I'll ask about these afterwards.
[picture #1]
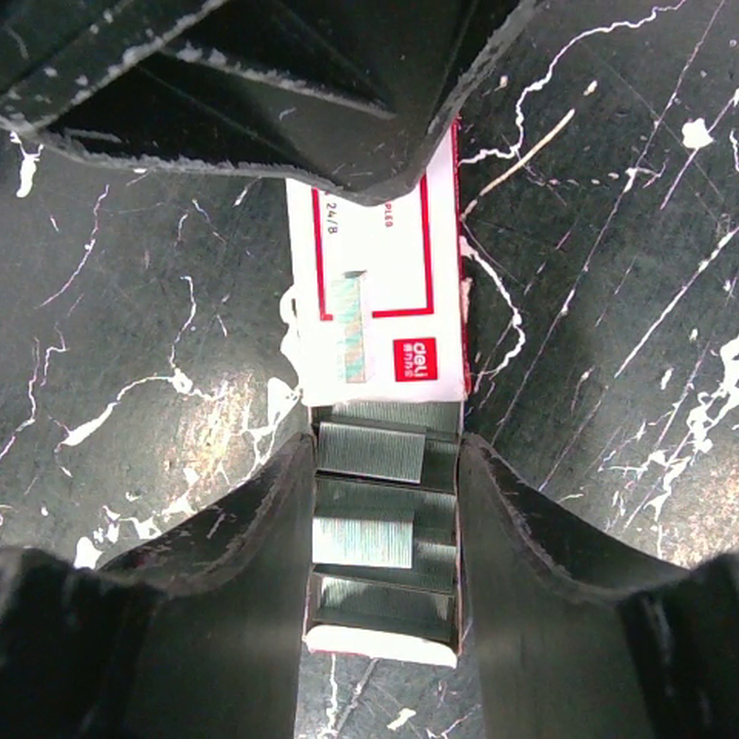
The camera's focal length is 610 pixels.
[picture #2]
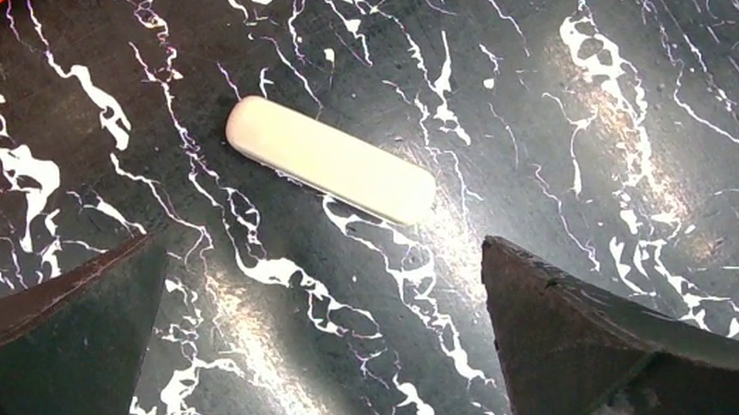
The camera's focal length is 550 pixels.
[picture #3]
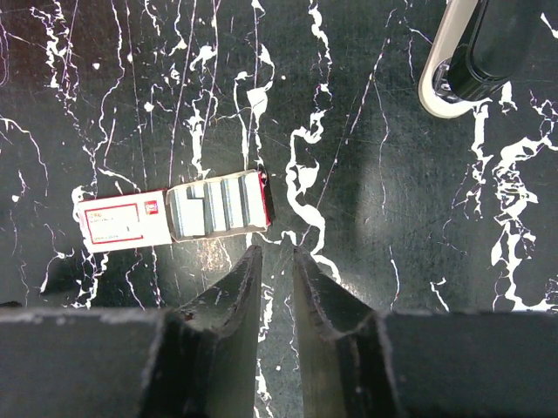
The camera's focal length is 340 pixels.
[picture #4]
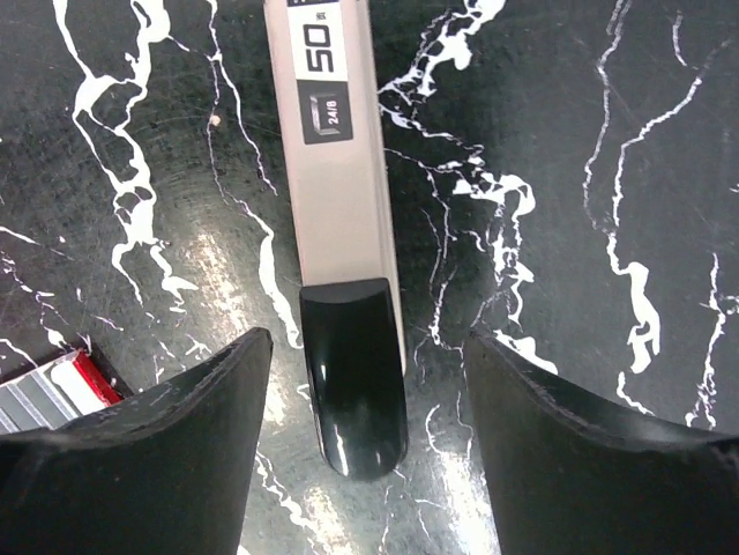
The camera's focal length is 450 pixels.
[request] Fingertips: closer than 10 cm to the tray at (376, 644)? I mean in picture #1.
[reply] yes
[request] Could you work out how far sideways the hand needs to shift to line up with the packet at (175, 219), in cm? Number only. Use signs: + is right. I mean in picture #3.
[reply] -7.7
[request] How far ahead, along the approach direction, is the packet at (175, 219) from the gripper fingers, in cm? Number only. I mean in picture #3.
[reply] 7.8
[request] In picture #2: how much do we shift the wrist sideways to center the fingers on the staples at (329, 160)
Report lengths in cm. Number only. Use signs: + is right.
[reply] 0.3
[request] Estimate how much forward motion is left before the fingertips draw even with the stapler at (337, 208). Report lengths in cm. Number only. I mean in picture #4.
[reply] 1.4
